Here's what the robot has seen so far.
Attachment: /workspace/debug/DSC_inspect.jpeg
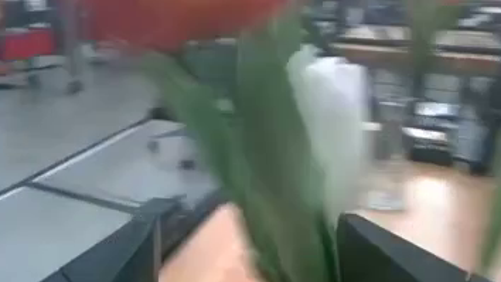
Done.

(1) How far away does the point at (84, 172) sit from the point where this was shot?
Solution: 97.4 inches
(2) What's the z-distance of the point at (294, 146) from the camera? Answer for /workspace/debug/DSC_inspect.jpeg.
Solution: 4.2 inches
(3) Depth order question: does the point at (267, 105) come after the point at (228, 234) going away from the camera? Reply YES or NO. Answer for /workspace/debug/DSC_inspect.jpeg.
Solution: NO
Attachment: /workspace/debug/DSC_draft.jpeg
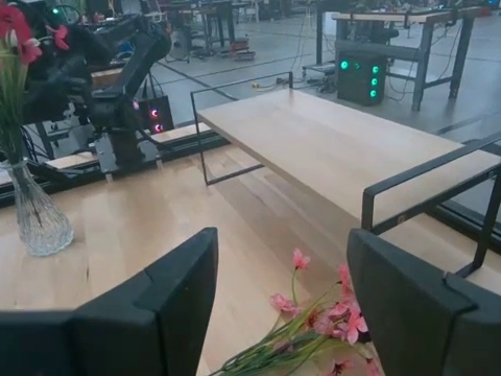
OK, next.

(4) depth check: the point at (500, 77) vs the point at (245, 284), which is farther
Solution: the point at (500, 77)
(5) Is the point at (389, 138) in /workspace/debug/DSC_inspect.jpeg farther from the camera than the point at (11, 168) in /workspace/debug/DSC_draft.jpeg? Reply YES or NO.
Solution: YES
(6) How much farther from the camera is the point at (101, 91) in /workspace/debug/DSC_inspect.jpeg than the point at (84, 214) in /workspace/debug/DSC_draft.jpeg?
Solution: 134.2 inches
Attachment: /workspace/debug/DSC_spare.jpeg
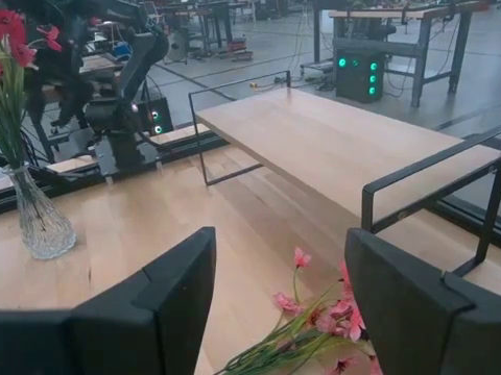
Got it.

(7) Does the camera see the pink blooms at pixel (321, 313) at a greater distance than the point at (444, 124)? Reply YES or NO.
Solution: NO
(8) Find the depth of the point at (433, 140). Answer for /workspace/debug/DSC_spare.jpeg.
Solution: 15.7 inches
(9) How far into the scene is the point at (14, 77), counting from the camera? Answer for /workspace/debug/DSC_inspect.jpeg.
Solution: 154.4 inches
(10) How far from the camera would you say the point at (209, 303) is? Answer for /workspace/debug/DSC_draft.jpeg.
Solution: 3.6 inches
